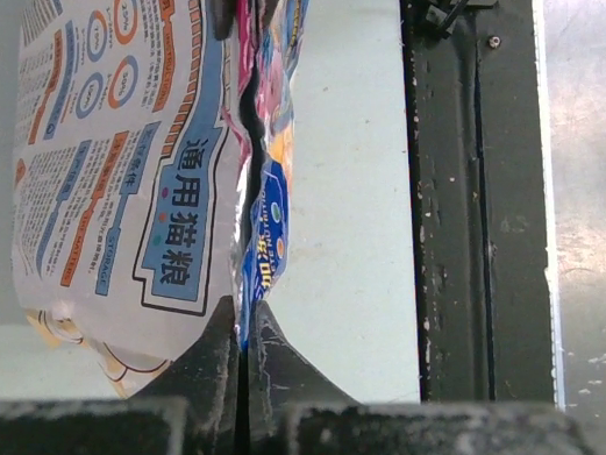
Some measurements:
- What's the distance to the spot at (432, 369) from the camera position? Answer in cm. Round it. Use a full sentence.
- The camera sees the spot at (432, 369) at a depth of 44 centimeters.
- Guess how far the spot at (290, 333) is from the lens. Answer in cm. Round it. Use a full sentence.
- Seen from the camera, the spot at (290, 333) lies at a depth of 41 centimeters.
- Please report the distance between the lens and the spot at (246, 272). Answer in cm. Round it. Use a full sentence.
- From the lens, the spot at (246, 272) is about 14 centimeters away.
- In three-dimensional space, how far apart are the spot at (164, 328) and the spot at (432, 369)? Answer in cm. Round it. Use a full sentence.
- Going straight from the spot at (164, 328) to the spot at (432, 369) covers 33 centimeters.
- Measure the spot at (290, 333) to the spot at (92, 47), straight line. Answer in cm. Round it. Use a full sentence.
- The spot at (290, 333) and the spot at (92, 47) are 26 centimeters apart.
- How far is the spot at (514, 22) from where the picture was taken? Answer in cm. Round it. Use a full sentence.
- The z-distance from the camera to the spot at (514, 22) is 48 centimeters.
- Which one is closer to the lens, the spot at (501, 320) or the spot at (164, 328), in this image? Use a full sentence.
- Depth-wise, of the spot at (501, 320) and the spot at (164, 328), the nearer is the spot at (164, 328).
